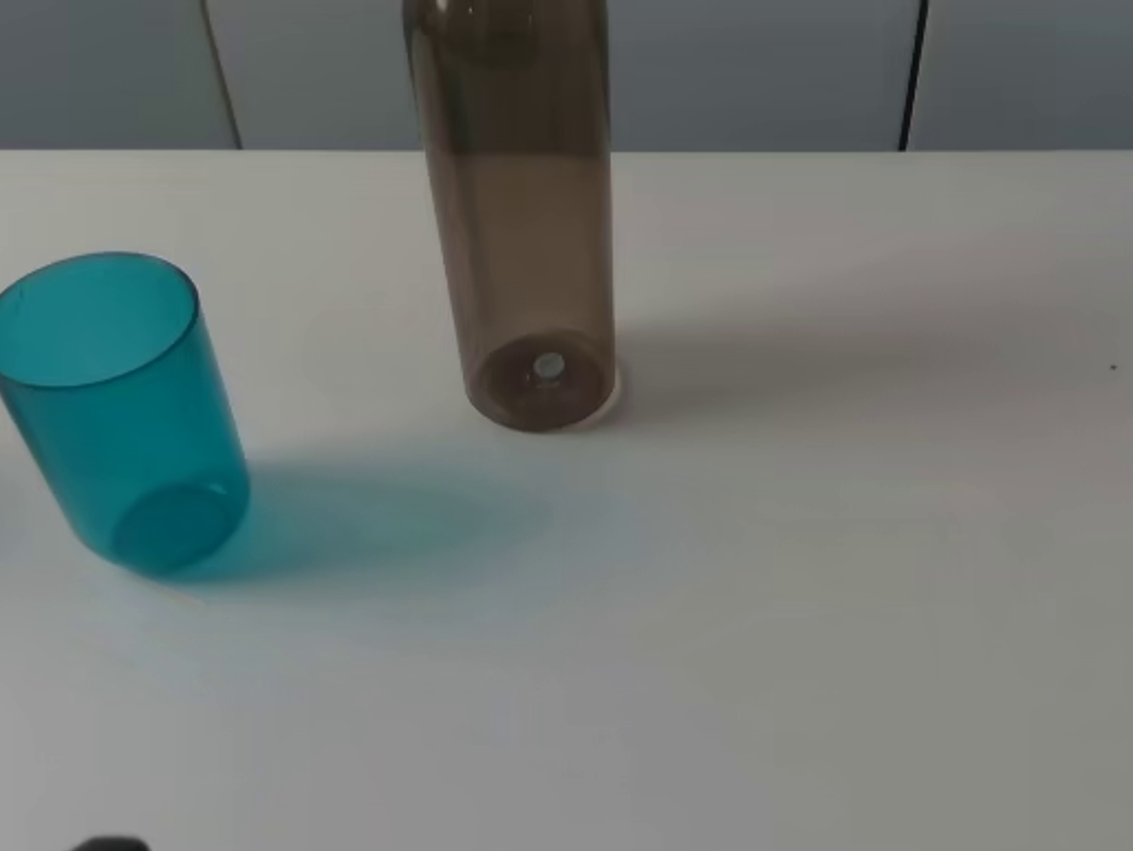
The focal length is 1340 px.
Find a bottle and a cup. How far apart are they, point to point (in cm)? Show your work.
Bottle: at (508, 71), depth ≈ 42.2 cm
Cup: at (91, 347), depth ≈ 47.5 cm
Offset in the image plane ≈ 17.1 cm
Depth offset = 47.5 − 42.2 = 5.3 cm
Total distance = √(offset in the image plane² + depth offset²) = √(17.1² + 5.3²) = 17.9 cm
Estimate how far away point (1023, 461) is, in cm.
51.9
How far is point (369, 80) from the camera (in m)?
0.80
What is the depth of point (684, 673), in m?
0.45
